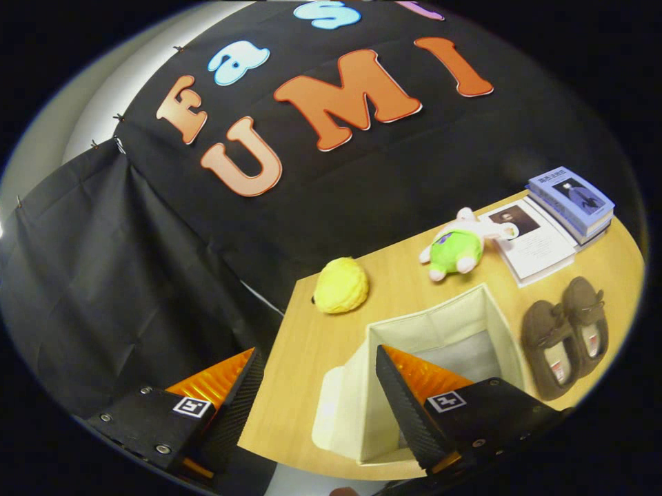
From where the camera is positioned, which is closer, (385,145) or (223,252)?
(385,145)

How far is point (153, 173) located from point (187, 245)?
0.447m

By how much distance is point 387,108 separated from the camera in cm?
52.0

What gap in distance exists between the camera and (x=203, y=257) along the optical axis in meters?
0.912

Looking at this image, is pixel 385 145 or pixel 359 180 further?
pixel 359 180

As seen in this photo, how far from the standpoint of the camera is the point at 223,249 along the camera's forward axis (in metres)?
1.006

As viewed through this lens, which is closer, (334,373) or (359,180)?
(334,373)

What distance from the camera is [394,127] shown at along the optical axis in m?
0.560

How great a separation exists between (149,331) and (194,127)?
918mm

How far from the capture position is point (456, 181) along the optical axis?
62.4 centimetres

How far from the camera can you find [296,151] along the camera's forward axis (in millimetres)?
663

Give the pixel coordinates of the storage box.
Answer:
(421, 331)

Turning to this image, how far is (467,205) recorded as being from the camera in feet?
2.175

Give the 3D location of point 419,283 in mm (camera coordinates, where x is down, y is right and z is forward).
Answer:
(96, 215, 513)

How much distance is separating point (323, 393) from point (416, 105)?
0.876 m

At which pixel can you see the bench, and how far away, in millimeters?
(298,357), 517 millimeters

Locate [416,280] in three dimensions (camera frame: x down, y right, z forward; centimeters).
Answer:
(8.9, 21.2, 52.9)

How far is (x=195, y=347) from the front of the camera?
713 millimetres

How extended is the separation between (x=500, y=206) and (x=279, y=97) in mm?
759
